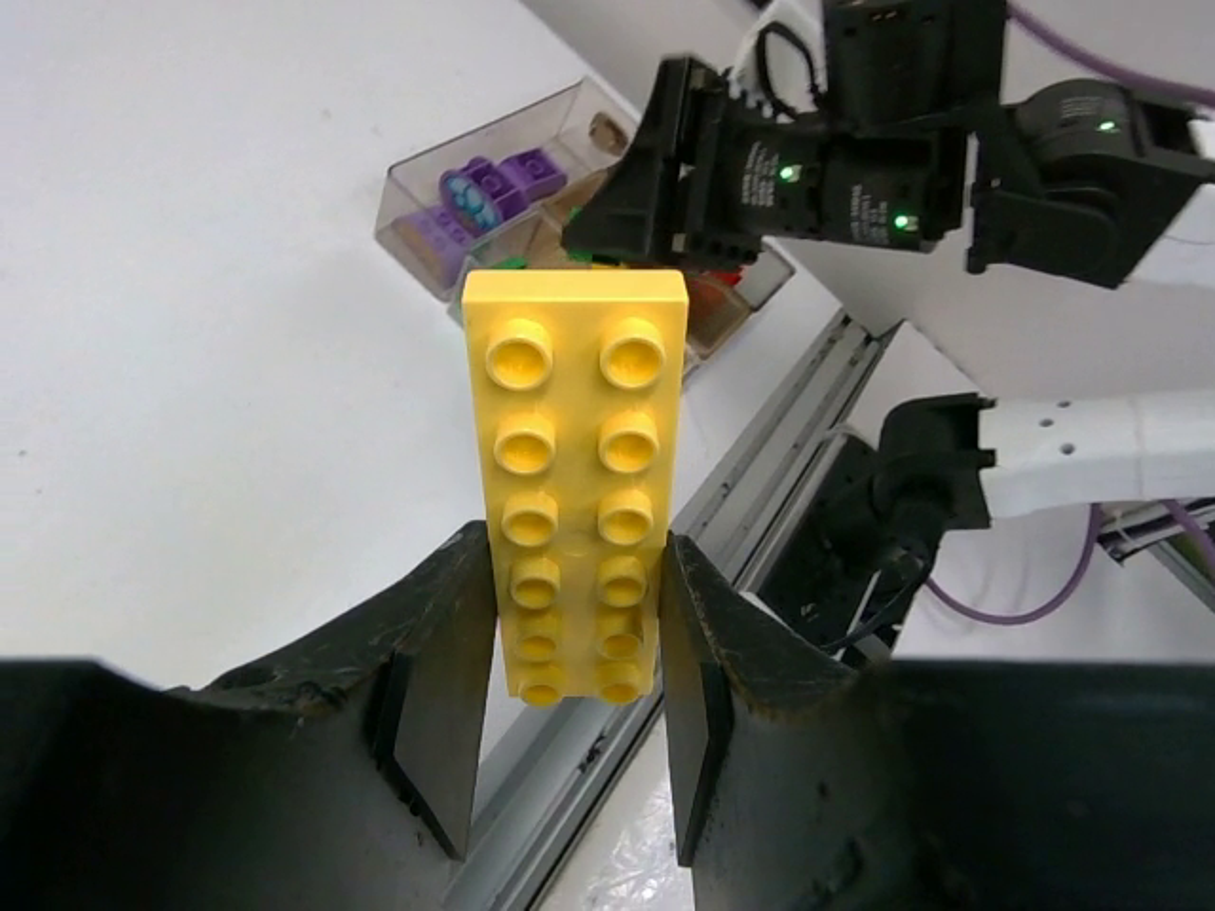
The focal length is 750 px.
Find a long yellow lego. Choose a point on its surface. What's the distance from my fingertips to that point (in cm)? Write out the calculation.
Where the fingertips would meet: pixel (577, 545), depth ≈ 14.9 cm
Long yellow lego: pixel (576, 352), depth ≈ 10.9 cm
Ahead = object depth − fingertip depth = 10.9 − 14.9 = -4.0 cm
Right of the fingertips ≈ 0.1 cm
Down from the fingertips ≈ -3.3 cm
Straight-line distance = √(ahead² + right² + down²) = √((-4.0)² + 0.1² + (-3.3)²) = 5.2 cm
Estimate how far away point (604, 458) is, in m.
0.12
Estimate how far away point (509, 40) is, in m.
0.70
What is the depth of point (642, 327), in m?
0.11
